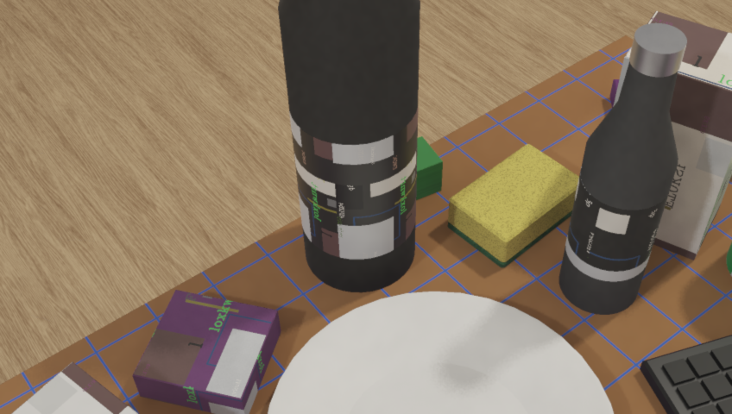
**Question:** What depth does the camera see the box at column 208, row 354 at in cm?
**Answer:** I'd say 64.2 cm.

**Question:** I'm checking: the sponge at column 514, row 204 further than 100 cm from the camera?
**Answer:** No.

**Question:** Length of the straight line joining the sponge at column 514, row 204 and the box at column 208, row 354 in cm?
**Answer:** They're about 26.1 cm apart.

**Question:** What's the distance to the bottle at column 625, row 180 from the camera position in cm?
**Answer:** It's roughly 59.1 cm from the lens.

